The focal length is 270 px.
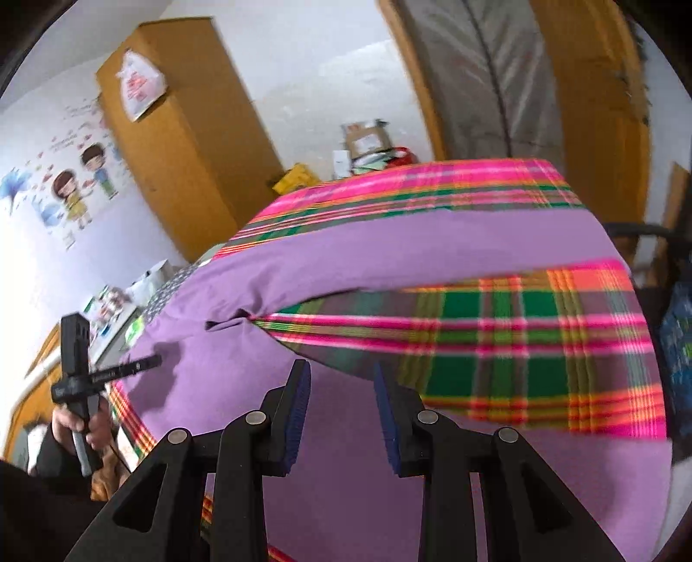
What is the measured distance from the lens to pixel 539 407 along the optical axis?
140mm

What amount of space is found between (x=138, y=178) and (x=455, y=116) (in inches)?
80.13

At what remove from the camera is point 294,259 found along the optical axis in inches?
15.73

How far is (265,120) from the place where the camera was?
138.4 centimetres

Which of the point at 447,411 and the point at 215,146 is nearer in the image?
the point at 447,411

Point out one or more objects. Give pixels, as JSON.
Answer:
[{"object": "plastic bag", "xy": [139, 82]}]

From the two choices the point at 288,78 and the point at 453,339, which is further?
the point at 288,78

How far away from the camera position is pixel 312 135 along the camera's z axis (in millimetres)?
1375

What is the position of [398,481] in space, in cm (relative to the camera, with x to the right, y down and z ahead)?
(3.4, 11.8, 13.9)

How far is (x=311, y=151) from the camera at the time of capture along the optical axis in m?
1.455

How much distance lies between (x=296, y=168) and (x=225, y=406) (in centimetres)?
153.2

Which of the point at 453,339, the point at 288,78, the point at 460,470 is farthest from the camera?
the point at 288,78

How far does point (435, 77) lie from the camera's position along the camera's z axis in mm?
1072

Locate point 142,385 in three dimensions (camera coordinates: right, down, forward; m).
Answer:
(-0.322, 0.142, 0.318)

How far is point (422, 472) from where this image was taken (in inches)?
2.57

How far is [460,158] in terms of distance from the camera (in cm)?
139.5

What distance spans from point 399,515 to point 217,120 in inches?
64.12

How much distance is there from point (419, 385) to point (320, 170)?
5.275 ft
